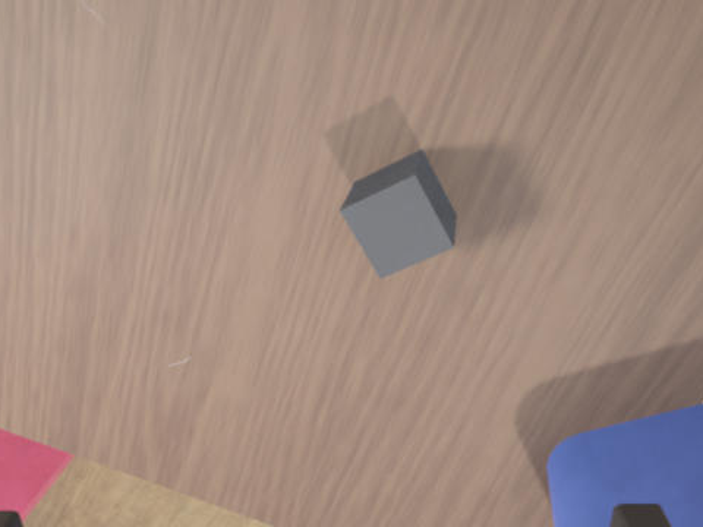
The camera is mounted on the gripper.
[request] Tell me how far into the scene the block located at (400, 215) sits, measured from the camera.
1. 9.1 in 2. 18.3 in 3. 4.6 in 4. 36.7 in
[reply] 1
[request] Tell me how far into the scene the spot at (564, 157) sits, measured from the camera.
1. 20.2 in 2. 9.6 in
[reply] 2
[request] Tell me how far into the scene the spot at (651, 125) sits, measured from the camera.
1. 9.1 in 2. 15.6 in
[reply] 1
